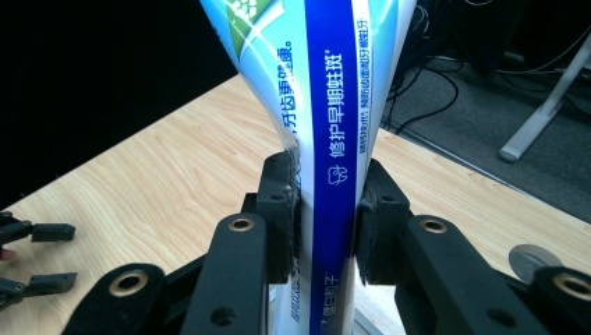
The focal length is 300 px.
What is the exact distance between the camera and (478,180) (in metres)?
0.374

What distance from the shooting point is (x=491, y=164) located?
1.226 m

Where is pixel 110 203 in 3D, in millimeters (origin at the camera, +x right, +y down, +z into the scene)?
(-252, 49, 412)

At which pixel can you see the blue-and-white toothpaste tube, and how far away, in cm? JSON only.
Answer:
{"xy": [335, 126], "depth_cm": 7.5}

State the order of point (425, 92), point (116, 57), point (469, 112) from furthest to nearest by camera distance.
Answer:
point (425, 92) > point (469, 112) > point (116, 57)

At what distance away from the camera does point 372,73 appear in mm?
72

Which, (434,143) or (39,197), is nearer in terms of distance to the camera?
(39,197)

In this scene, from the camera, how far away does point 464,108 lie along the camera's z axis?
1.463 m

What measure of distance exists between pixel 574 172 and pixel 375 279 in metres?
1.509

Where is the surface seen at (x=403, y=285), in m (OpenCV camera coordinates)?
(0.026, 0.029, 0.073)

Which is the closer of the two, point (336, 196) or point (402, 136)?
point (336, 196)

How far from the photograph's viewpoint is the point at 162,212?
1.279 feet

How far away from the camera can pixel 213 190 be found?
408mm

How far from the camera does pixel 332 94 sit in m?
0.072

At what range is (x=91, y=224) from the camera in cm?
39.2

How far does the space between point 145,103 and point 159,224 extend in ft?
1.526

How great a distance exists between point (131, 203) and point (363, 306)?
32.1 centimetres

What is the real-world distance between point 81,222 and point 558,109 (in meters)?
1.783
